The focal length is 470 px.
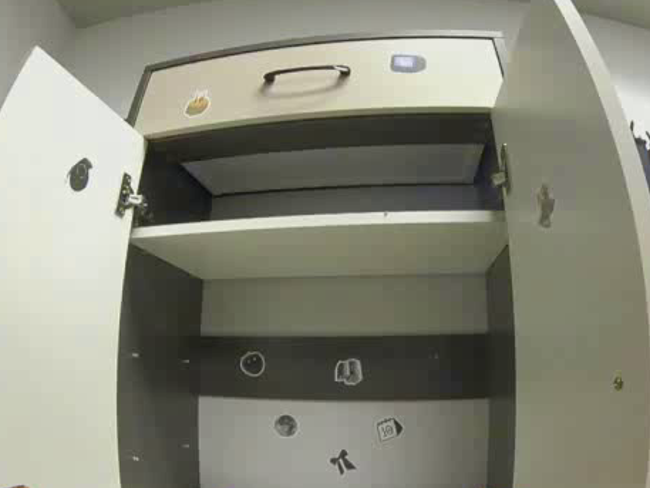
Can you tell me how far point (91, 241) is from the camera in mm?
499

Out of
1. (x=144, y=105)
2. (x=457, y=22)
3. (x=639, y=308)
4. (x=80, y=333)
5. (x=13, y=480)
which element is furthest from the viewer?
(x=457, y=22)

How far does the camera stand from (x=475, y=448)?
0.628 meters

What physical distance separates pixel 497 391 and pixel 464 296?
0.639ft

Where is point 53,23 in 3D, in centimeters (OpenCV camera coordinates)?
(-130.4, -125.9, 163.1)

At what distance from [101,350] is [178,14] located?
80.54 inches

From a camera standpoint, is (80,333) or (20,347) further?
(80,333)

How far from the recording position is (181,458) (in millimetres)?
629

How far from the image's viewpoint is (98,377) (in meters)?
0.473

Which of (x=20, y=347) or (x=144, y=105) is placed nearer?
(x=20, y=347)

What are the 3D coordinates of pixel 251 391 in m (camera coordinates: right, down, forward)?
(-0.129, 0.282, 0.725)

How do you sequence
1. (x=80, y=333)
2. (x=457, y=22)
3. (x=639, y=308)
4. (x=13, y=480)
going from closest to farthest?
(x=639, y=308)
(x=13, y=480)
(x=80, y=333)
(x=457, y=22)

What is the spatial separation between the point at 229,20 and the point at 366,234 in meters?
1.786

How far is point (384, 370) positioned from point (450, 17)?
1785 millimetres

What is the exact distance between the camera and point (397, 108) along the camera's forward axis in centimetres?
57.2

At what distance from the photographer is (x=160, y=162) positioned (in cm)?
67.6

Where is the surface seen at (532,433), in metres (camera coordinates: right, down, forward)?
(0.184, 0.185, 0.335)

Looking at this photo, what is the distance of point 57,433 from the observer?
0.382m

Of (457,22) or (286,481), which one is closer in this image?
(286,481)

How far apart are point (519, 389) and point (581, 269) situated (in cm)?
18.7

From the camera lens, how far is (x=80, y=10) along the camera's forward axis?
1.723 m

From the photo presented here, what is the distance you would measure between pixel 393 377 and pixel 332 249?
0.264 meters

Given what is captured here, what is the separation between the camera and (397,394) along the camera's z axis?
685mm
